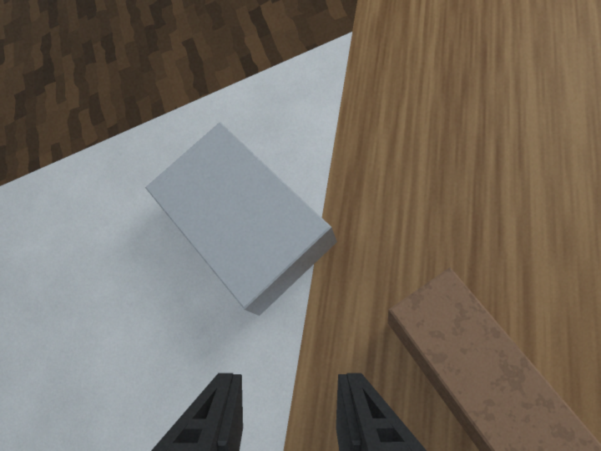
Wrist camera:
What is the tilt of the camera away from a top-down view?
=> 24°
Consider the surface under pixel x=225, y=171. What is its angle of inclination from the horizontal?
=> 0°
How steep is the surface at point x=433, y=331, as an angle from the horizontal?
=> 0°
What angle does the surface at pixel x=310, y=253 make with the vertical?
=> 1°
